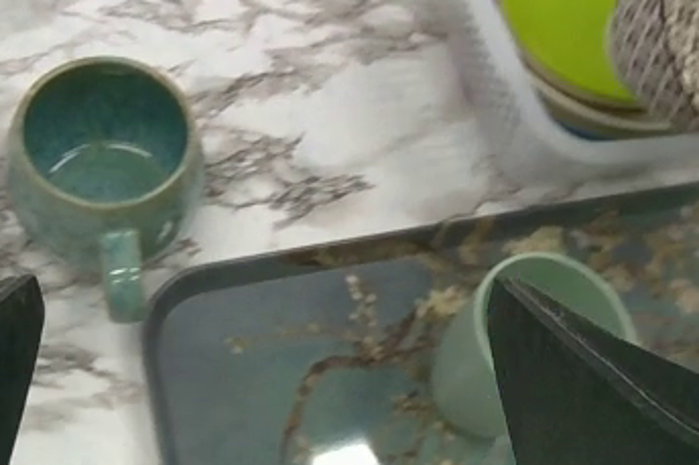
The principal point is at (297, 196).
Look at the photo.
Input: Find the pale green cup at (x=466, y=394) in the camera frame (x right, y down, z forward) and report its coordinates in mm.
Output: (83, 98, 393)
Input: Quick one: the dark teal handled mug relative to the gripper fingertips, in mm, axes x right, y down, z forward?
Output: (-111, -46, 333)
